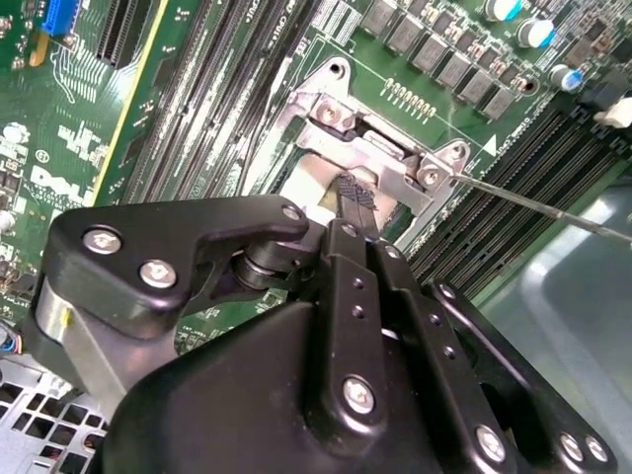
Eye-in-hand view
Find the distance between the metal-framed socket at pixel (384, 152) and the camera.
0.145 m
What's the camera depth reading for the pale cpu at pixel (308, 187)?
0.151 m
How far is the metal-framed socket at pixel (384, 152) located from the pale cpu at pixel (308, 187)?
0.031 m
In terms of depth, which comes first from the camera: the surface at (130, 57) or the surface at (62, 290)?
the surface at (62, 290)
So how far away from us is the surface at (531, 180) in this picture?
0.154 m
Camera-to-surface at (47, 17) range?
0.120 m
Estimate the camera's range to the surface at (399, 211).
0.161 m
